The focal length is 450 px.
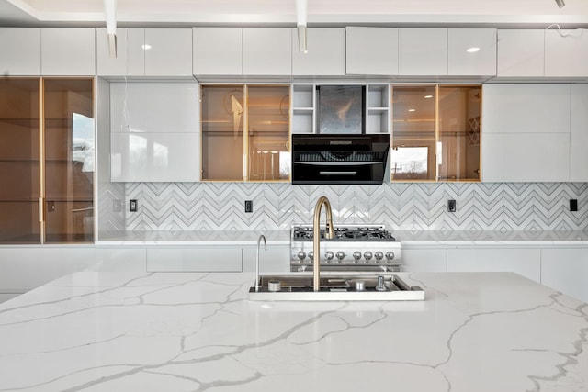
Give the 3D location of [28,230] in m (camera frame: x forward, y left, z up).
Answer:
(3.27, 1.92, -0.25)

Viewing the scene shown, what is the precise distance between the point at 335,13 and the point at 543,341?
9.79 feet

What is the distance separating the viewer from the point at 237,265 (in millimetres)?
3227

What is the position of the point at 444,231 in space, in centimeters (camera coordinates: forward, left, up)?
(373, -124, -30)

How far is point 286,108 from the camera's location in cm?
353

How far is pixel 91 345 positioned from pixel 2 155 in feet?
9.04

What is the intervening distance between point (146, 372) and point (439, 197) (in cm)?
331

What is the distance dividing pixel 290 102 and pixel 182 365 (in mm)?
2756

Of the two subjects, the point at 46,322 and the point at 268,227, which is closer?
the point at 46,322

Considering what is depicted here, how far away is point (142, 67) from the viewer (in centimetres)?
330

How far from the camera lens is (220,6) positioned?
3512 mm

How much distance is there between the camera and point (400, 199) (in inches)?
151

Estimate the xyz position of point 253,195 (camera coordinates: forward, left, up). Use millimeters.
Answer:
(3842, 348, 8)

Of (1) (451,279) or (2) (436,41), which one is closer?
(1) (451,279)

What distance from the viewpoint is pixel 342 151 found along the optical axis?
3500mm

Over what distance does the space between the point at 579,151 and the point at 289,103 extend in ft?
7.39

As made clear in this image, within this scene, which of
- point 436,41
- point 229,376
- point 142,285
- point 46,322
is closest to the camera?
point 229,376

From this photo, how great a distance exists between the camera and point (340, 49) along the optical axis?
130 inches

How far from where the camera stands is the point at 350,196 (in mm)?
3834

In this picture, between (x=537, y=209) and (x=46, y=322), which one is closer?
(x=46, y=322)

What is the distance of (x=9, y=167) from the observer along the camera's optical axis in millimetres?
3258

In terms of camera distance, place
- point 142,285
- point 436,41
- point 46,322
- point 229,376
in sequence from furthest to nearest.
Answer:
point 436,41 → point 142,285 → point 46,322 → point 229,376

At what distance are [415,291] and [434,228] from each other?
2.46 m
